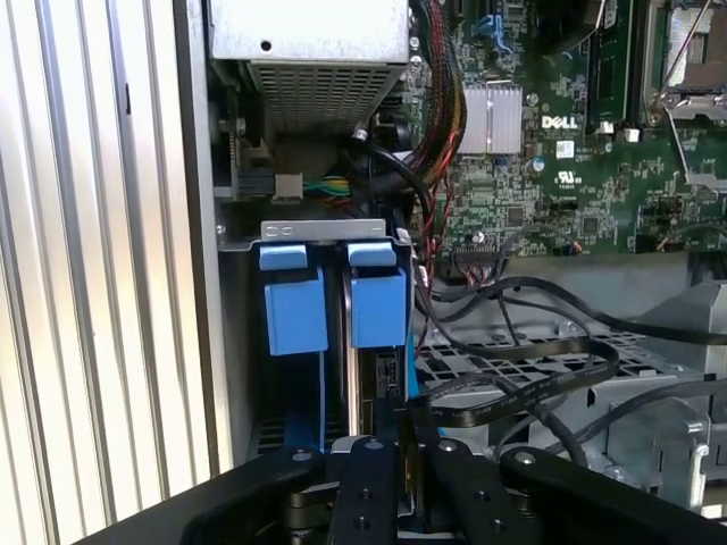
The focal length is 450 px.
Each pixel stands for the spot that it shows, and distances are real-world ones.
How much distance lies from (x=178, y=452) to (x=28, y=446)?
93mm

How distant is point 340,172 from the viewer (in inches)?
10.70

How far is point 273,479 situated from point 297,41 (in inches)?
4.95

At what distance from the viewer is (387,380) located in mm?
176

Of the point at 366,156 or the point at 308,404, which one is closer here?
the point at 366,156

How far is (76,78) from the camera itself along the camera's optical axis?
10.61 inches

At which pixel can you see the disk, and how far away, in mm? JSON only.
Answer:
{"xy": [367, 374], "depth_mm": 174}

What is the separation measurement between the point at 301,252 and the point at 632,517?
0.378 ft

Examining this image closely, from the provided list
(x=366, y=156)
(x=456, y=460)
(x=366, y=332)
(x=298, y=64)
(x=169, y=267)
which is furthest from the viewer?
(x=169, y=267)

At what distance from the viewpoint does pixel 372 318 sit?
166 mm

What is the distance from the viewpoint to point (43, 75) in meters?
0.266

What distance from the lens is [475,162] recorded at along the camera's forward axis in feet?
0.993

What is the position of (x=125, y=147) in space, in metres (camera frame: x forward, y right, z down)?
(0.280, -0.149, -0.082)

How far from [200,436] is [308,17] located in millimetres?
273

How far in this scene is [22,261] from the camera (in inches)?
10.88

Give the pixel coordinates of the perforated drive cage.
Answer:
(540, 369)

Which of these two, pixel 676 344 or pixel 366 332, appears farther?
pixel 676 344

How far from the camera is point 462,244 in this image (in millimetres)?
311

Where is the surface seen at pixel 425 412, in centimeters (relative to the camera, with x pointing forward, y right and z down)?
(14.1, 2.0, 4.2)
